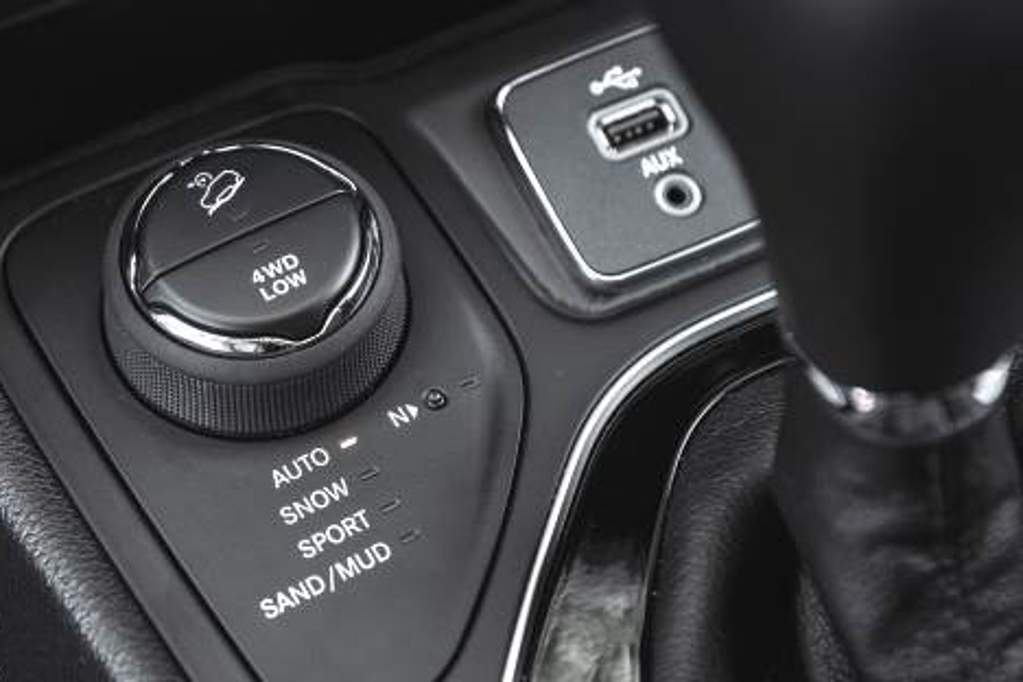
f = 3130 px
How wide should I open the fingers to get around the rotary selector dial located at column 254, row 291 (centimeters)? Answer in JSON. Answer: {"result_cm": 4.5}
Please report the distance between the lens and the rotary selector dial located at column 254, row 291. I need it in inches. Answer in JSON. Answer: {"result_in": 18.1}
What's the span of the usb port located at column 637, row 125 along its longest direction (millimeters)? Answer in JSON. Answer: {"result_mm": 15}
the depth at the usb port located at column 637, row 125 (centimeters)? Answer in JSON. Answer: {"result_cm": 50.2}
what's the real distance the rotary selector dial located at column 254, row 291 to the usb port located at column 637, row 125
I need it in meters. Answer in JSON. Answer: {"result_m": 0.078}
